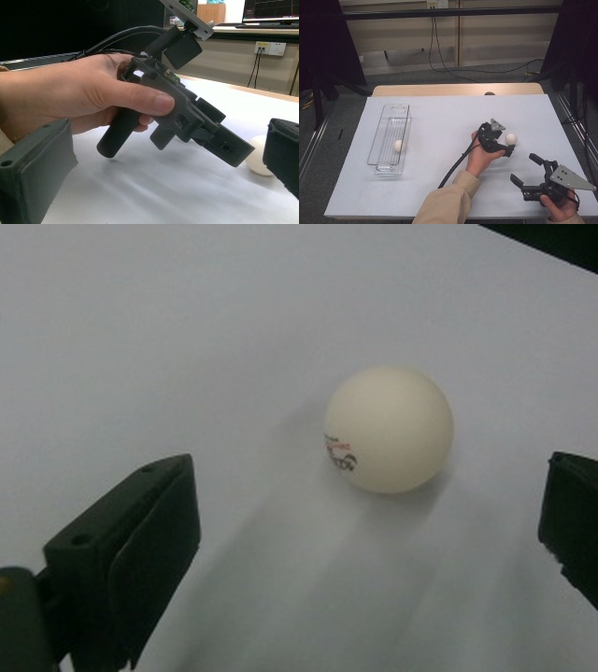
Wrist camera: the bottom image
1. Let me know whether the ball at column 387, row 428 exceeds 2 centimetres in width.
yes
2. Camera distance of the ball at column 387, row 428? No need to be exact. Say it as you would aloud.
eleven centimetres
